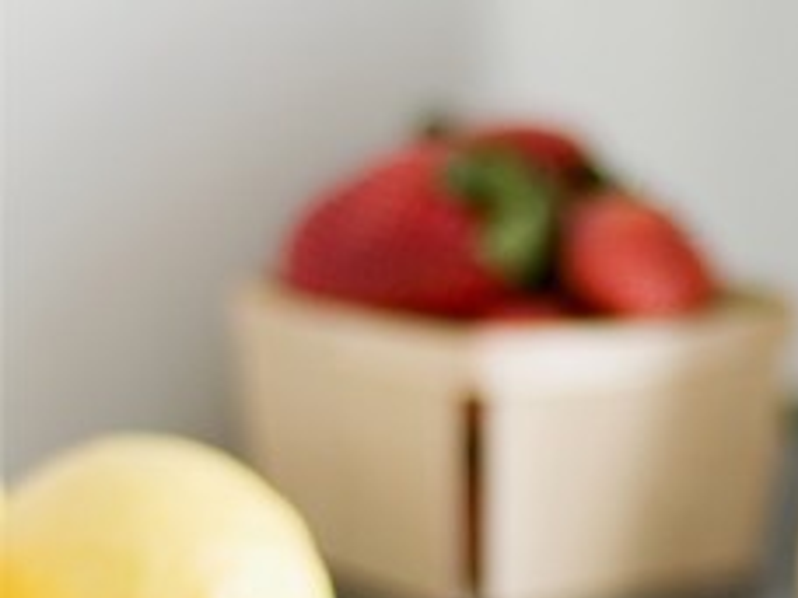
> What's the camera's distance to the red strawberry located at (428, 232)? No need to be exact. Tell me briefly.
The red strawberry located at (428, 232) sits 1.4 m from the camera.
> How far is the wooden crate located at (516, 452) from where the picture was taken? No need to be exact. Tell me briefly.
Along the camera's viewing axis, the wooden crate located at (516, 452) is 1.4 m out.
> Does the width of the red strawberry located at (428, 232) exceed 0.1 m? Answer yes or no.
No
